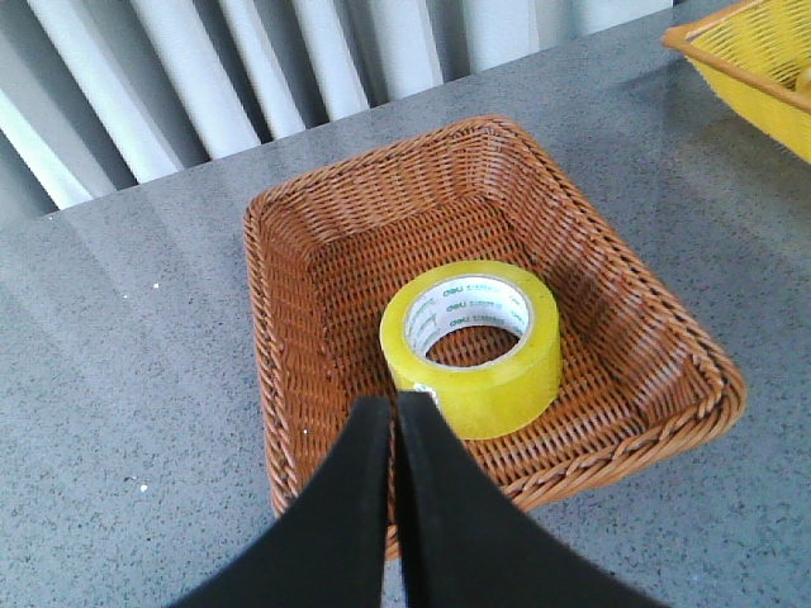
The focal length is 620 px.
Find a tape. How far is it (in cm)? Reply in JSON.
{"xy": [488, 399], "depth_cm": 34.2}
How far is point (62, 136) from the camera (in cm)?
66.3
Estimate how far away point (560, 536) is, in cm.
33.6
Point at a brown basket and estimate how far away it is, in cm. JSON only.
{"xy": [465, 190], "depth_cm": 54.5}
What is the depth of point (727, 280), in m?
0.441
